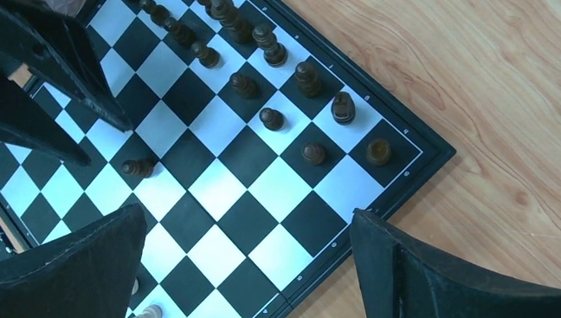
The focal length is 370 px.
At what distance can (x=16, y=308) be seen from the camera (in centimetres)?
6.9

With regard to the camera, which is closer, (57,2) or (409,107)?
(409,107)

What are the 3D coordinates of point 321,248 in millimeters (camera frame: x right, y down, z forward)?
(29, 64, 269)

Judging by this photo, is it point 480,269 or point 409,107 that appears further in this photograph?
point 409,107

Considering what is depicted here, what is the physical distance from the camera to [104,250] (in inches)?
4.26

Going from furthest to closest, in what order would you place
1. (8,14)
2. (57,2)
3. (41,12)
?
1. (57,2)
2. (41,12)
3. (8,14)

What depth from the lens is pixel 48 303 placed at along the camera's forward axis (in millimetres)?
79

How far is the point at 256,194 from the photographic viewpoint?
282 millimetres

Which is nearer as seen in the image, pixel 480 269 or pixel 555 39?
pixel 480 269

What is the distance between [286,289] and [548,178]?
0.644 ft

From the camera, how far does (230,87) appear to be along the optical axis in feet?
0.961

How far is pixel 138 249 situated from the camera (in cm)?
13.7

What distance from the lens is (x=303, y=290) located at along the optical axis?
0.877ft

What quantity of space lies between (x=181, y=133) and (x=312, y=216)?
12.4 centimetres

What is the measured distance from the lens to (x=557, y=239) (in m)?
0.254

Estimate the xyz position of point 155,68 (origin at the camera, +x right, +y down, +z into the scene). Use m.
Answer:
(-0.106, -0.077, 0.310)

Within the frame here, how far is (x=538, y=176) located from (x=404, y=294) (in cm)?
22.1

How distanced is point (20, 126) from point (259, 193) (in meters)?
0.164

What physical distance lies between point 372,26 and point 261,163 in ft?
0.447

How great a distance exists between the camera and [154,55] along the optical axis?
0.312m

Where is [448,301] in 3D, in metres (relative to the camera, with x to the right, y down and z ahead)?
(0.032, 0.027, 0.072)

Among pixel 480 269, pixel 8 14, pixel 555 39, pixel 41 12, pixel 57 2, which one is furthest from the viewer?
pixel 57 2

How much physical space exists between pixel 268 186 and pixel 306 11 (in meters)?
0.146
